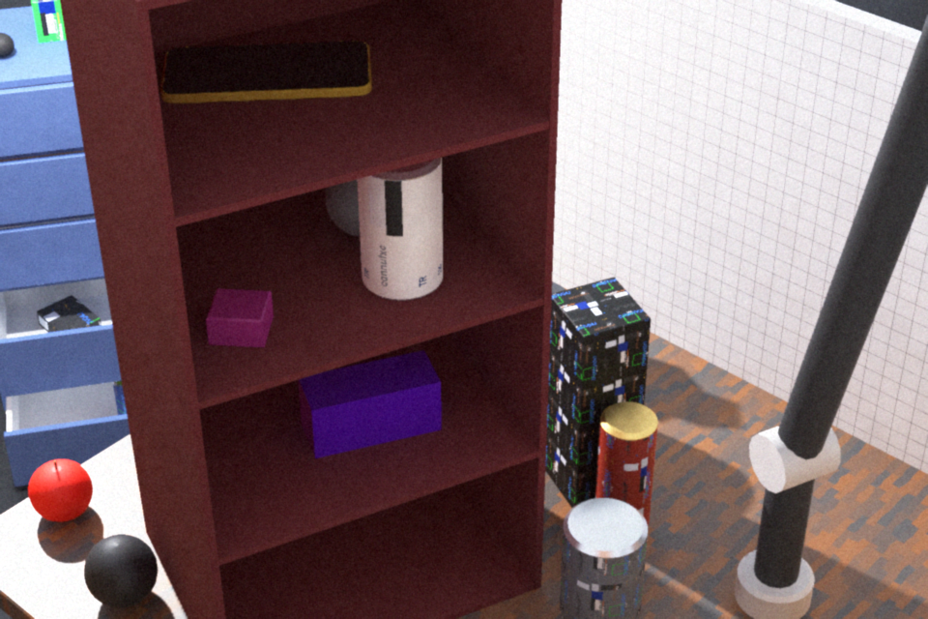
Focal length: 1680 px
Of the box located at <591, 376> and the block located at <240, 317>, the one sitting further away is the box.
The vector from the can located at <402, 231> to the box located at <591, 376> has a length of 0.31 m.
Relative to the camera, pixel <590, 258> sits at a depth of 1.88 m.
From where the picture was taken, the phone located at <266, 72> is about 1.30 m away.
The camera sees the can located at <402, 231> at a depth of 1.31 m.
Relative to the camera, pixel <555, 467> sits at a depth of 1.66 m.
